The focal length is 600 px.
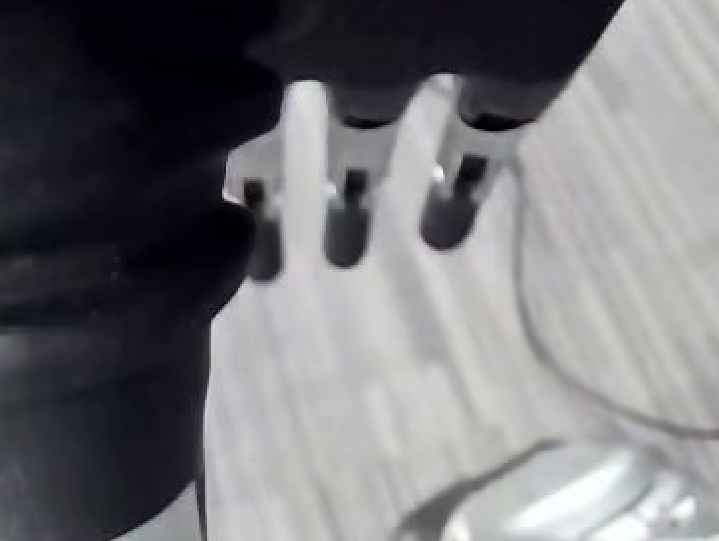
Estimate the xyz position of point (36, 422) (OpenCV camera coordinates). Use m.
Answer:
(-0.031, 0.015, 0.055)

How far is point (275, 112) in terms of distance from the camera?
0.07 meters

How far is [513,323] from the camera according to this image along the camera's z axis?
2.145 ft

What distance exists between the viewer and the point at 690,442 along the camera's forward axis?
58.3 centimetres

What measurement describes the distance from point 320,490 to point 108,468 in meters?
0.57

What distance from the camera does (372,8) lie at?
0.07m

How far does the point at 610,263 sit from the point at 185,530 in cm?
66.1

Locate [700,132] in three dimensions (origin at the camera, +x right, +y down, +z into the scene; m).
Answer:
(0.374, -0.149, 0.720)

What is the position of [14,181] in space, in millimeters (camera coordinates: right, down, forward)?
(-26, -7, 45)

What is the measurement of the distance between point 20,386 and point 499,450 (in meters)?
0.59

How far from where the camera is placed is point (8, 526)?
5.9cm

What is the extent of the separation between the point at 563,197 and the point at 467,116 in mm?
605

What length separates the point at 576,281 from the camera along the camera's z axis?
665 mm

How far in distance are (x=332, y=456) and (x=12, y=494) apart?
58.0 cm

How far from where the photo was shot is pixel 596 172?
2.345 ft

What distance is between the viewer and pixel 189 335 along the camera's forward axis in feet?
0.20

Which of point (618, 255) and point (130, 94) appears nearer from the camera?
point (130, 94)

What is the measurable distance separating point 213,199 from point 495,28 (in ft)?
0.14

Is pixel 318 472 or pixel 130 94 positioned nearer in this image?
pixel 130 94

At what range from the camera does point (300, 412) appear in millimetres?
638

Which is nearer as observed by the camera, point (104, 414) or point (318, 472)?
point (104, 414)
